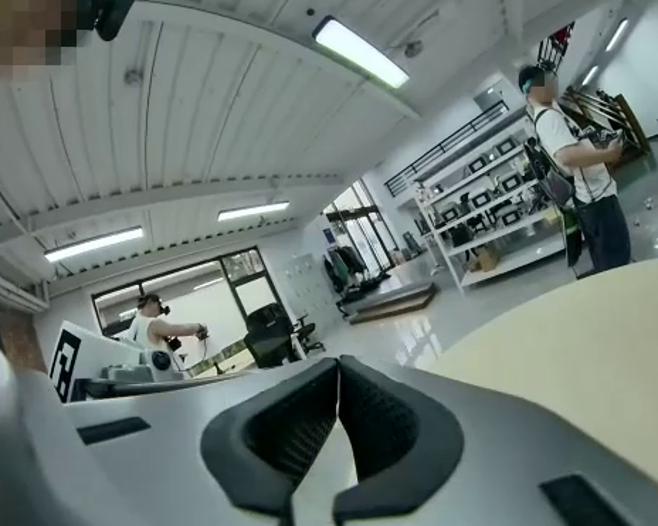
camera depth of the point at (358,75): 166 cm
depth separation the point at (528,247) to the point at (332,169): 155 cm
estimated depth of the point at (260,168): 287 cm
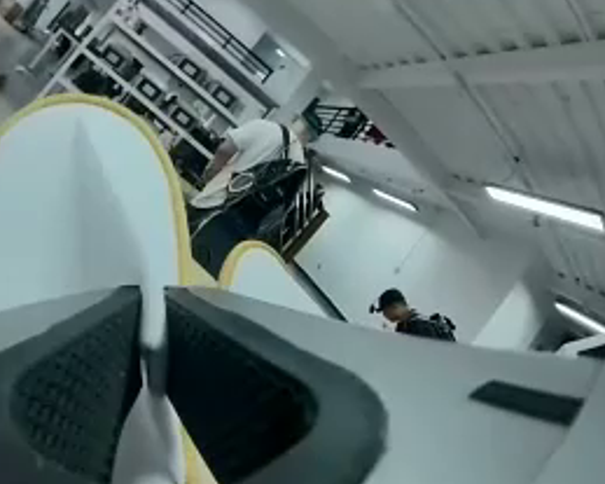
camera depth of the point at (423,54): 309 cm
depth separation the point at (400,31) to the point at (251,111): 78 cm
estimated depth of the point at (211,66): 320 cm
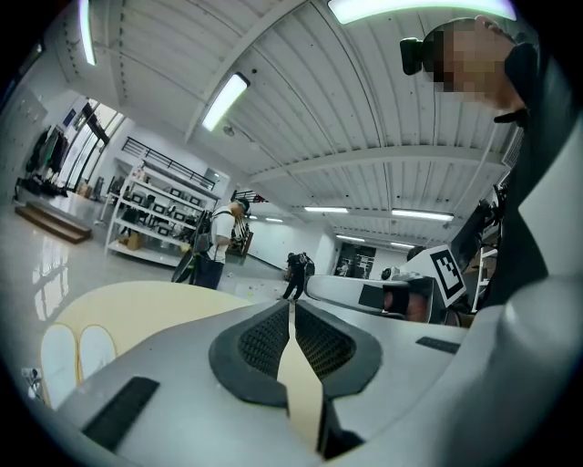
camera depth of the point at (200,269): 140 cm
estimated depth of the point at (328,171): 266 cm
